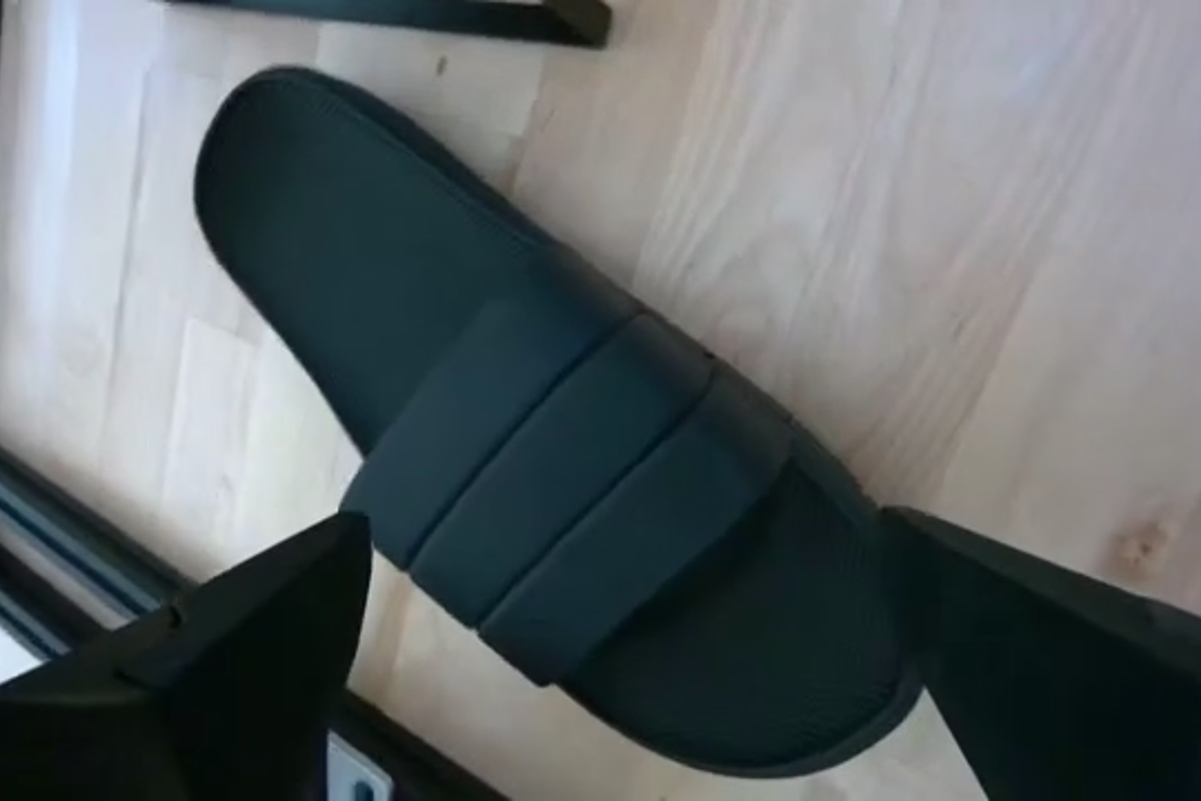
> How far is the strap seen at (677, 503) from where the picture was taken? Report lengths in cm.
The depth is 17.2cm.
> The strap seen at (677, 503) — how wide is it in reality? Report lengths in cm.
Close to 2.6cm.
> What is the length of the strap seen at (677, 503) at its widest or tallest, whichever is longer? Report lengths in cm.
Around 9.6cm long.
